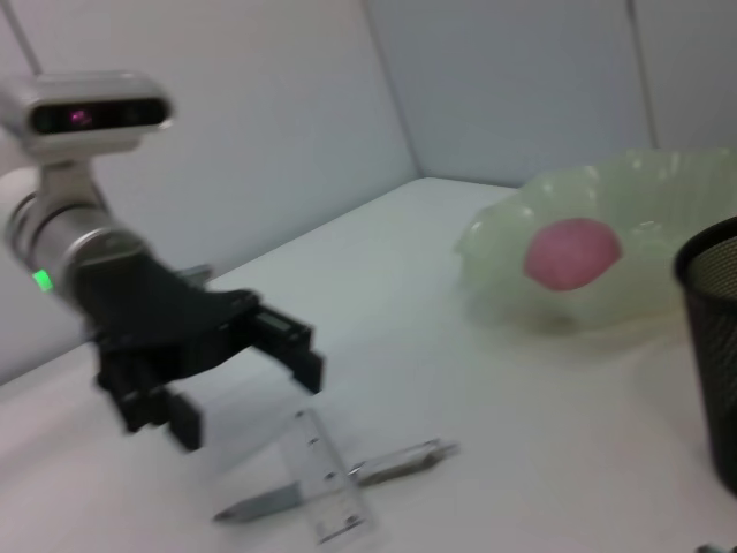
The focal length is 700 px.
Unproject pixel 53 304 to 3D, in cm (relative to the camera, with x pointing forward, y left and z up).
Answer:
(78.5, 36.1, -3.0)

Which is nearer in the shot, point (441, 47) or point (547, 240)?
point (547, 240)

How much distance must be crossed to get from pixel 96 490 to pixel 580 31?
0.53 metres

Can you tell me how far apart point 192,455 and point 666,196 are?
15.98 inches

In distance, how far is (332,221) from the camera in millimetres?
902

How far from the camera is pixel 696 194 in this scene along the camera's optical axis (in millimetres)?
530

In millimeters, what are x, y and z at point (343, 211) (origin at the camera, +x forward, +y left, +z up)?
(922, 44, 88)

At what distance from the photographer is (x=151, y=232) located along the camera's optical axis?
0.82 meters

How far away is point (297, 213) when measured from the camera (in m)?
0.89

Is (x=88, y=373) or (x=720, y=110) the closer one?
(x=720, y=110)

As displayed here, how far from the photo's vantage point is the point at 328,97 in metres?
0.87

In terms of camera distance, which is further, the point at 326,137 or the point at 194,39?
the point at 326,137

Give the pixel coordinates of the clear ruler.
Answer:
[324,483]

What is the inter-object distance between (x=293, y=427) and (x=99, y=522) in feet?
0.45

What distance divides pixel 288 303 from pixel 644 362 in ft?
1.22

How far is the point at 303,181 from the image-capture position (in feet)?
2.91

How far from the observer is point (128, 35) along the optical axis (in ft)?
2.48

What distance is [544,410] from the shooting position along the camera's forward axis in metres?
0.41
